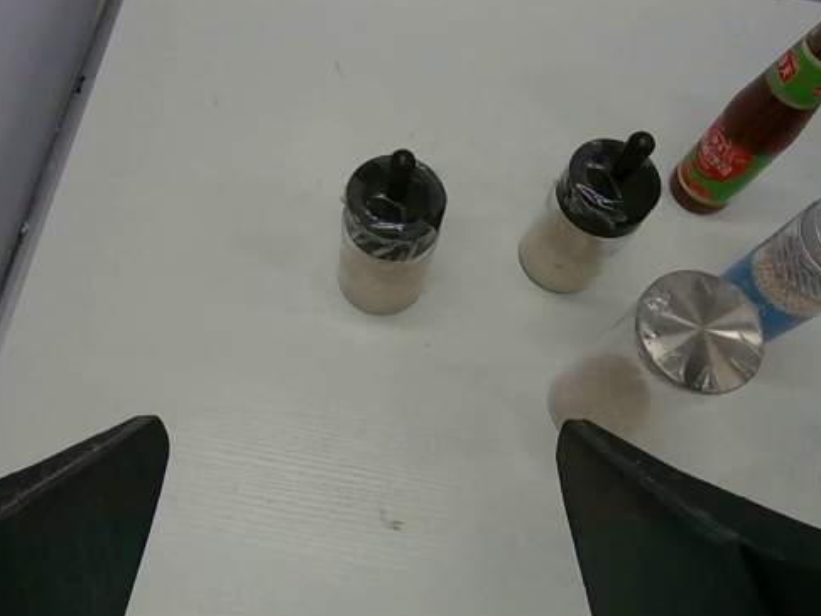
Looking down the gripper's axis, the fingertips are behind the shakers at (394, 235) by 214 millimetres.
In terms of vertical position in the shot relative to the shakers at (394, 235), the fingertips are further down.
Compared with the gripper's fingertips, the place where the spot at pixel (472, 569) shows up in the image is lower.
